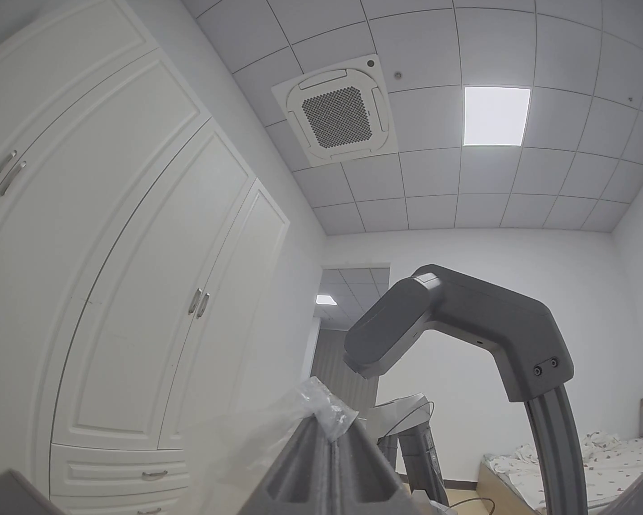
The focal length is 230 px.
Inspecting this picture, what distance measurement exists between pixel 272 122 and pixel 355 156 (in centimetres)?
89.1

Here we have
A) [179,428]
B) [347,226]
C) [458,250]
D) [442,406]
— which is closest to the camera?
[179,428]

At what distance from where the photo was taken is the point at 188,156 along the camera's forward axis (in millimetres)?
858

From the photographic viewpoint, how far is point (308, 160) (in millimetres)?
2498

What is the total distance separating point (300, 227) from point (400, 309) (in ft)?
8.87

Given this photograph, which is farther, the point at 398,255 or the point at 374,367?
the point at 398,255

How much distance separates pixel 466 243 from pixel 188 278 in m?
2.94

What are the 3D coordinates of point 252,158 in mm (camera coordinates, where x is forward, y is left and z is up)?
(2073, 630, 928)

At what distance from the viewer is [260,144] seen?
2.18 m

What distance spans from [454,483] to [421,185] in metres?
3.02

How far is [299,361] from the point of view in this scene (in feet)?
8.40

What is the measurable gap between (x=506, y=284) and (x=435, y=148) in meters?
1.61

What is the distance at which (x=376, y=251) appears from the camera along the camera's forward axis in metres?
3.09

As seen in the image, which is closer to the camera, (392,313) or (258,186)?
(392,313)

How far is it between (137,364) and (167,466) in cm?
44.1

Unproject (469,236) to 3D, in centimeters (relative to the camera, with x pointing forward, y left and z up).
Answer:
(265.8, -186.7, 31.8)

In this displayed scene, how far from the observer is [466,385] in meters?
1.80

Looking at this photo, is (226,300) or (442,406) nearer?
(226,300)

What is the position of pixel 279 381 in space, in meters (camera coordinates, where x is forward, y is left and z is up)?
(2.219, 0.450, -1.292)

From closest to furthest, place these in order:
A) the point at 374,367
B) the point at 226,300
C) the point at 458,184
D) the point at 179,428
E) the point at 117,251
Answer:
the point at 374,367, the point at 117,251, the point at 179,428, the point at 226,300, the point at 458,184

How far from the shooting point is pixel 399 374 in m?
2.13

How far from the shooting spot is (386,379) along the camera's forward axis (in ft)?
7.02

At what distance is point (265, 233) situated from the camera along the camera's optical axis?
1317 millimetres
